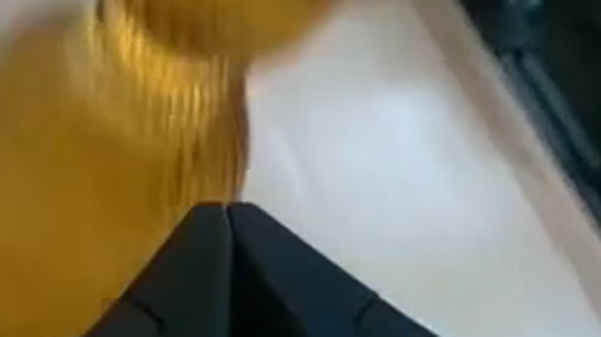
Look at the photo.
Prompt: Along the viewing direction, how far away is the surface at [219, 312]?
Response: approx. 7.3 centimetres

Prompt: What is the distance between the camera and the surface at [510, 129]?
Response: approx. 25.4 centimetres

Prompt: Please estimate how far the surface at [510, 129] lies from the surface at [219, 312].
Response: approx. 19.8 centimetres

Prompt: is the surface at [372, 113] further away than 50 centimetres from cam
Yes or no?
Response: no

Prompt: Depth-wise, the surface at [583, 122] or the surface at [498, 205]: which comes first?
Response: the surface at [498, 205]

Prompt: How far back from the lens is the surface at [544, 63]?
Response: approx. 27.7 centimetres

Prompt: How far away does the surface at [540, 168] sit from the point where this was shot?
Response: approx. 25.1 centimetres

